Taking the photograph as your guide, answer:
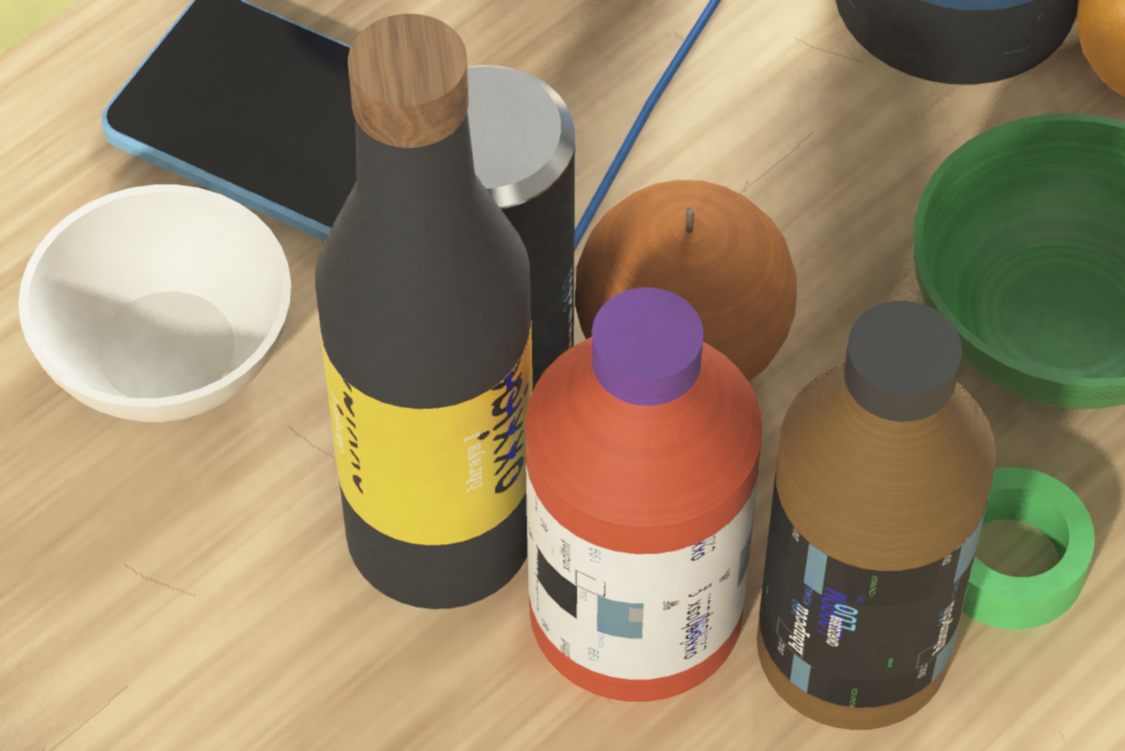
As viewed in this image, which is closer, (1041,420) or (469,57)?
(1041,420)

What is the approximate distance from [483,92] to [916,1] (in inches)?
8.22

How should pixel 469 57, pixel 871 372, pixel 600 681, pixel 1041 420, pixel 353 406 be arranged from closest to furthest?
1. pixel 871 372
2. pixel 353 406
3. pixel 600 681
4. pixel 1041 420
5. pixel 469 57

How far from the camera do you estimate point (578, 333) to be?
96.9 centimetres

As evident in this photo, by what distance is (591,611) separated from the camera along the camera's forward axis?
33.55 inches

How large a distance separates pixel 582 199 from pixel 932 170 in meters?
0.121

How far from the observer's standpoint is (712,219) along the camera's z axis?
0.914 metres

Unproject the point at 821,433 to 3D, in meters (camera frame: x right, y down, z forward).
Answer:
(0.070, 0.016, 0.792)

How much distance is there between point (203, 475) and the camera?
0.938m

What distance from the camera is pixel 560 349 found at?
3.007 feet

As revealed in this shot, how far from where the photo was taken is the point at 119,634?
0.906 m

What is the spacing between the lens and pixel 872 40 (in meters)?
1.029

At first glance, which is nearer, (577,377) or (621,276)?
(577,377)

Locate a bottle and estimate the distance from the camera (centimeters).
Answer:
(425,333), 79.0 centimeters

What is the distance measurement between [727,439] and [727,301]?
0.346ft

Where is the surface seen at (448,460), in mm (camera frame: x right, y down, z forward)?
(-33, 24, 839)

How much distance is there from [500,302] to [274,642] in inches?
6.50

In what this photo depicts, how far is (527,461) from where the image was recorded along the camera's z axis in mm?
829
